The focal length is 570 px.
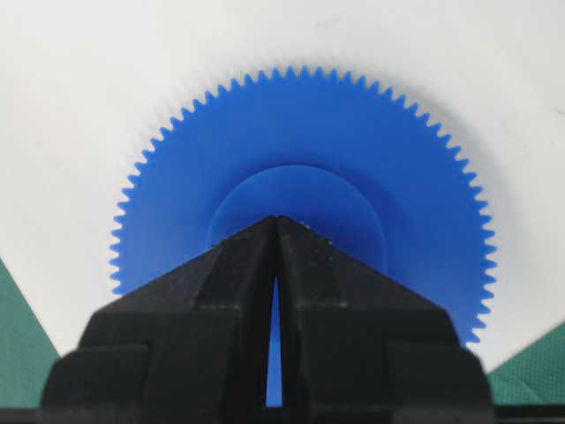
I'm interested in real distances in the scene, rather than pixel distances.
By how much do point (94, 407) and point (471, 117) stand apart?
6.68 inches

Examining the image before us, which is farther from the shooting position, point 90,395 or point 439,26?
point 439,26

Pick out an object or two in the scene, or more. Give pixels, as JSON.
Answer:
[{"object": "small gear", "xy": [305, 189]}]

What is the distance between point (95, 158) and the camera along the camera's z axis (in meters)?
0.207

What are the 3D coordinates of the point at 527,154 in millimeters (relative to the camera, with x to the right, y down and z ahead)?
(85, -23, 196)

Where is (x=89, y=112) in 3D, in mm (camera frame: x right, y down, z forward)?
(-68, -39, 207)

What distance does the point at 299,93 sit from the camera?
7.10 inches

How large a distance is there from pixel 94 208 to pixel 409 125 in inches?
4.48

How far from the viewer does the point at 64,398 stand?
2.59 inches

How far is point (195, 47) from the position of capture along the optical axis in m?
0.206

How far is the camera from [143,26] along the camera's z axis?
206 millimetres

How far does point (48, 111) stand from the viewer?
0.682ft

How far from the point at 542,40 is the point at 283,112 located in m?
0.093

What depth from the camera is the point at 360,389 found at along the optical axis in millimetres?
68

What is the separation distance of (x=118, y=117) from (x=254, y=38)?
0.056 meters

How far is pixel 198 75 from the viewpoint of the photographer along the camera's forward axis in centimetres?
20.5
